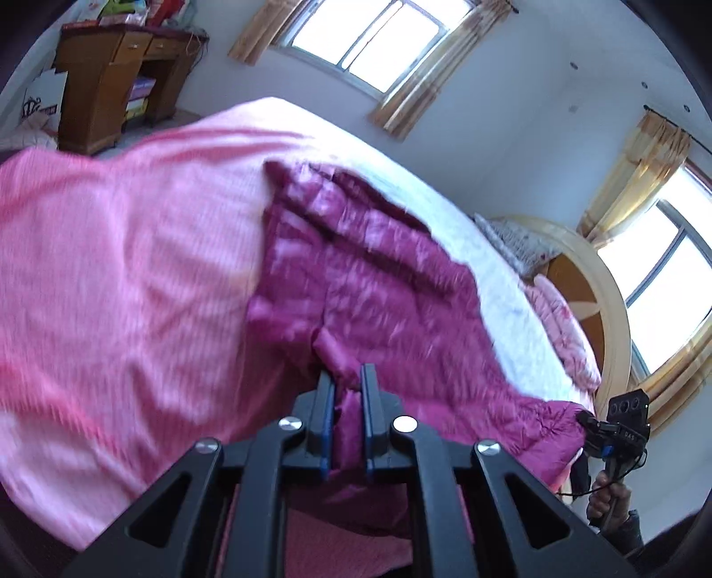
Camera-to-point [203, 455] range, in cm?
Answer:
~6.0 cm
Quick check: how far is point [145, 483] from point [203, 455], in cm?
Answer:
~8.6 cm
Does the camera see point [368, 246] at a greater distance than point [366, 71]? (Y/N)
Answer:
N
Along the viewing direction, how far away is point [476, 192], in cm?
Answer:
~227.2 cm
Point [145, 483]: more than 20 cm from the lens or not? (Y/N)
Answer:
N
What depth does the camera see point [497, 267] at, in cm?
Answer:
~105.4 cm
